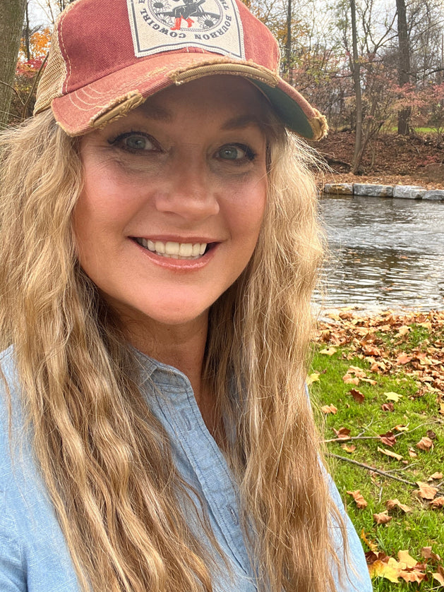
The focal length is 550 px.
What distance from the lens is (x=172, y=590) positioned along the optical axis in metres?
1.04

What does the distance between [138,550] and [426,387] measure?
12.8 feet

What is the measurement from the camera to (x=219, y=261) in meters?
1.28

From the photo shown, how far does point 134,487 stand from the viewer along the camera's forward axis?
1100 millimetres

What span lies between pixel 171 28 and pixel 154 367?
73 centimetres

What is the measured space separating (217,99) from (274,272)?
1.65 feet

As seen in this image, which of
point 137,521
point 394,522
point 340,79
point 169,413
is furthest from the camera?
point 340,79

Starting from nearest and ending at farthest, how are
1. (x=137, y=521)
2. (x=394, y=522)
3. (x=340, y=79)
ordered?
(x=137, y=521), (x=394, y=522), (x=340, y=79)

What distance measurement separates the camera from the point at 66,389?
1.10 metres

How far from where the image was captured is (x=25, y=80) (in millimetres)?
12112

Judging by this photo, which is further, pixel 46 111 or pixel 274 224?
pixel 274 224

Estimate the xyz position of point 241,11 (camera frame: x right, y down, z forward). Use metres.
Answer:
(0.04, -0.64, 1.22)

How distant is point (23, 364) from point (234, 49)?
0.79m

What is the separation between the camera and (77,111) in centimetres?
107

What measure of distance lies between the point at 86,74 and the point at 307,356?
0.94 m

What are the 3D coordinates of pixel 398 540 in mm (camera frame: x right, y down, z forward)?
(880, 1217, 2820)

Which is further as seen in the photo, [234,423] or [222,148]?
[234,423]

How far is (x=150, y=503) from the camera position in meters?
1.09

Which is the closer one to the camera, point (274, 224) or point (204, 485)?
point (204, 485)

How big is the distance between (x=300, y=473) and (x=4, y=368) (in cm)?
77

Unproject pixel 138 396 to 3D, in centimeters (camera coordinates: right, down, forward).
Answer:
(-18, 22, 122)

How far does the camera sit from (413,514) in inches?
120

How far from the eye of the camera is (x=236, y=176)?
1242 millimetres
